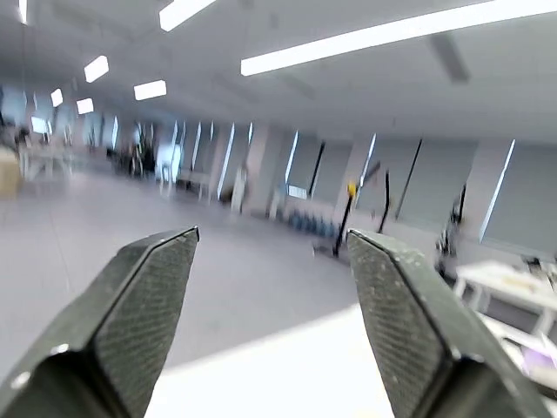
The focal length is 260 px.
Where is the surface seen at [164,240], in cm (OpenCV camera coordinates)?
(-3.3, 0.5, 7.6)

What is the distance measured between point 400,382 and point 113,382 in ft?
0.20

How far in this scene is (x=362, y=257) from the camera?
0.272ft

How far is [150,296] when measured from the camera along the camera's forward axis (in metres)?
0.07

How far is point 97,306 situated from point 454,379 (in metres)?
0.07

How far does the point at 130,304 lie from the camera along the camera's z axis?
0.192ft

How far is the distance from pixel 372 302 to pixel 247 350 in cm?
57.8

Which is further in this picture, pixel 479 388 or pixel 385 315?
pixel 385 315

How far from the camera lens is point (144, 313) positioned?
6.4 centimetres

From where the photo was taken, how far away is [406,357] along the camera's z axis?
0.06 m

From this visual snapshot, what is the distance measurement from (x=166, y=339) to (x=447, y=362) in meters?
0.07

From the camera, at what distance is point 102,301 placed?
0.06 m

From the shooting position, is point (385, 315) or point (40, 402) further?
point (385, 315)

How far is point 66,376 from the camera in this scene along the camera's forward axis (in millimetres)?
47

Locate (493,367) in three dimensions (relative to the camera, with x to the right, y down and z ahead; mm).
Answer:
(36, 24, 44)

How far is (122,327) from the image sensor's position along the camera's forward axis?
5.6 cm

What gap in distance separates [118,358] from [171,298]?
0.02 metres

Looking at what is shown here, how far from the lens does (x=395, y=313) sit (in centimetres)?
6.3

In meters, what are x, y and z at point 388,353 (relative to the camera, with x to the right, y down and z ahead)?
(0.027, 0.033, 0.066)

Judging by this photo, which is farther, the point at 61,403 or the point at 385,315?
the point at 385,315
